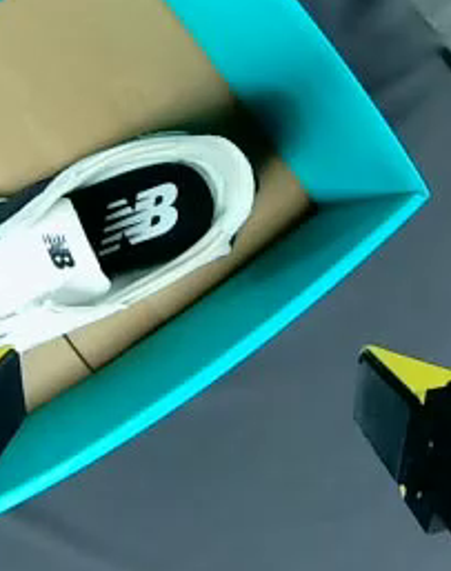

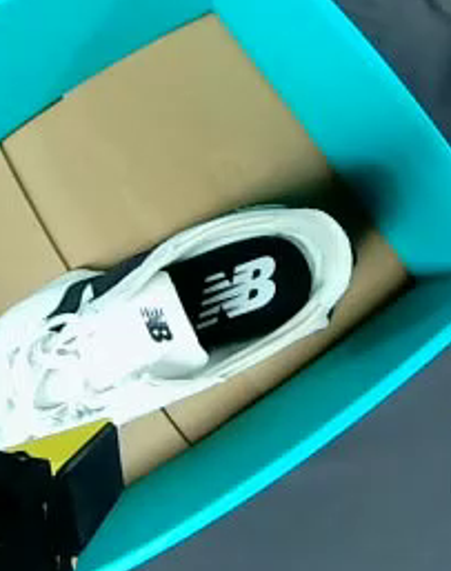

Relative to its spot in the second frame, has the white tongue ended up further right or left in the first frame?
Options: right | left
left
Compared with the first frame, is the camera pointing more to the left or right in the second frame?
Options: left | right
left
